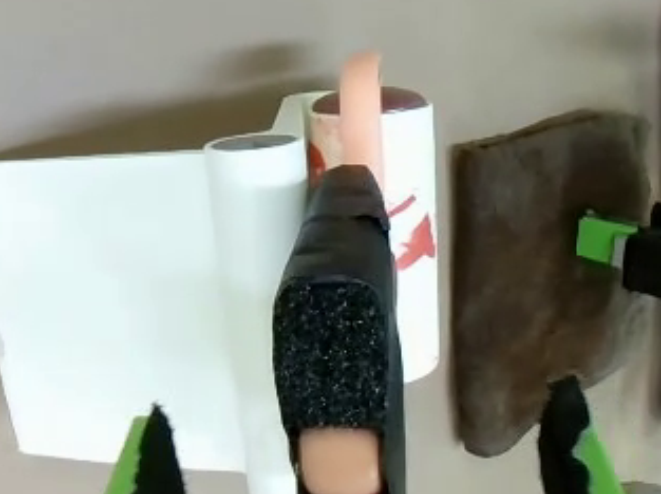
**Question:** distance camera the lint roller at (341, 298)
(A) 128 millimeters
(B) 68 millimeters
(C) 460 millimeters
(D) 243 millimeters
**Answer:** A

**Question:** Figure out the depth difference between the point at (243, 366) and the closer point at (351, 488)
(A) 66 millimeters
(B) 125 millimeters
**Answer:** A

**Question:** The point at (448, 155) — depth?
(A) 727 millimeters
(B) 349 millimeters
**Answer:** B

